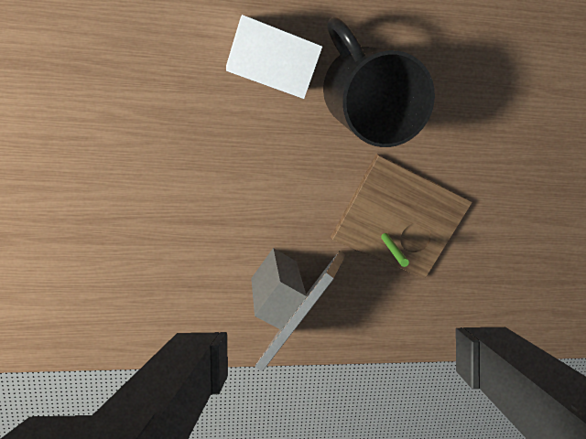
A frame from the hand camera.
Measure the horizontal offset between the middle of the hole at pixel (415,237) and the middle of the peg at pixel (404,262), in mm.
36 mm
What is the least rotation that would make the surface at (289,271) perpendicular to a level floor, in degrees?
0°
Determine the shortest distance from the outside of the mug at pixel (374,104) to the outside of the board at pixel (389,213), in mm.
29 mm
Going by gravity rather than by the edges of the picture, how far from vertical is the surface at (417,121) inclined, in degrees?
1°
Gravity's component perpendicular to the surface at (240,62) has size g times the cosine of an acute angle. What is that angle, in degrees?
0°
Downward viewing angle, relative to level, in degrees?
68°
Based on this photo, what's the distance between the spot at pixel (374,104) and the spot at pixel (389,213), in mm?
117 mm
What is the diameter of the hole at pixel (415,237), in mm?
36 mm
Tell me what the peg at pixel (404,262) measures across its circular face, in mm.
8 mm
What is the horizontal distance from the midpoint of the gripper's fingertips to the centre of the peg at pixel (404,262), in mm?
172 mm
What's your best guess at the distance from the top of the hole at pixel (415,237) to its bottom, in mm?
4 mm
